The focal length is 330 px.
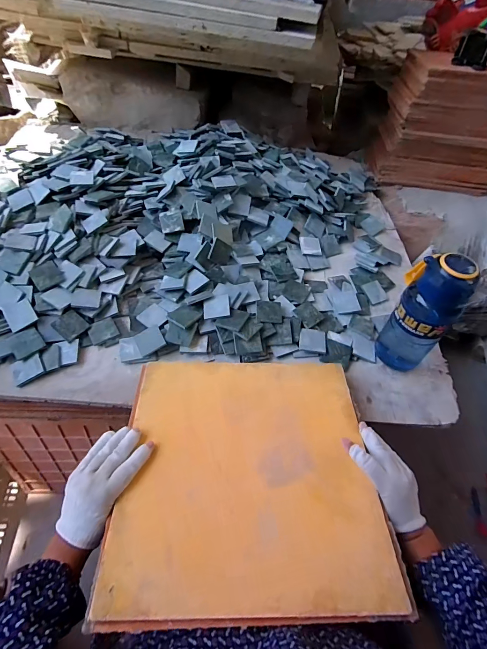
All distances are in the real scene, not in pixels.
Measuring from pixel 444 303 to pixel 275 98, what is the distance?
1064 millimetres

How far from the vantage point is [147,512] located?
0.404m

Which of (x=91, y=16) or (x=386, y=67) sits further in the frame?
(x=386, y=67)

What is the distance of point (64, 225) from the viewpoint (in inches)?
28.14

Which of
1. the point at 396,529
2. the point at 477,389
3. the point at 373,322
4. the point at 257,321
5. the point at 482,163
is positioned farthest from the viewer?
the point at 477,389

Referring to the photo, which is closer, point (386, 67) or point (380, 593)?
point (380, 593)

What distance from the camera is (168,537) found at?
38.7 centimetres

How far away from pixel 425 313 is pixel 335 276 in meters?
0.282

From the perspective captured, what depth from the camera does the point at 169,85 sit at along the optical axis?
1077mm

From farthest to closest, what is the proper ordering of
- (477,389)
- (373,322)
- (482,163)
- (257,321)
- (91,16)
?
(477,389) > (482,163) > (91,16) > (373,322) > (257,321)

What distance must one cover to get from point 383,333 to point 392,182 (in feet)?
2.339

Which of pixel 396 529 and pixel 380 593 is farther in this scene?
pixel 396 529

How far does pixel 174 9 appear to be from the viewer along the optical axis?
75.3cm

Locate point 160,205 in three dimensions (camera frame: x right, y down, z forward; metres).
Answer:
(-0.196, -0.280, 0.785)

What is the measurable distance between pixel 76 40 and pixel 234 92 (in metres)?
0.543

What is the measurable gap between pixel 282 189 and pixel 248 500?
2.325 feet

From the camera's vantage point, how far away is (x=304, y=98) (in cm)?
114.0

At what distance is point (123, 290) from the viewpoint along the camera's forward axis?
69.7 cm

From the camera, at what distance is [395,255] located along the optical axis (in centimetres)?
83.1

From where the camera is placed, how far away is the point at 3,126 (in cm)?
124.2

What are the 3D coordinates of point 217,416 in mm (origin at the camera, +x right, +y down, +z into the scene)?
(-40, 137, 498)

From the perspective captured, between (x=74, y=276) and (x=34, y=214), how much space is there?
20.0cm

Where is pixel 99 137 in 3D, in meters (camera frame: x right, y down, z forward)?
(-0.409, -0.531, 0.946)
